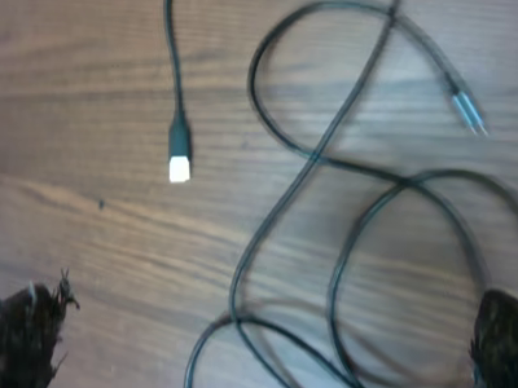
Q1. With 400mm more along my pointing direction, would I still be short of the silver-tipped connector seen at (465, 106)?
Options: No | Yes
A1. No

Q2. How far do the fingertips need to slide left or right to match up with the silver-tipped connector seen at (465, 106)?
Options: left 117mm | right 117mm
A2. right 117mm

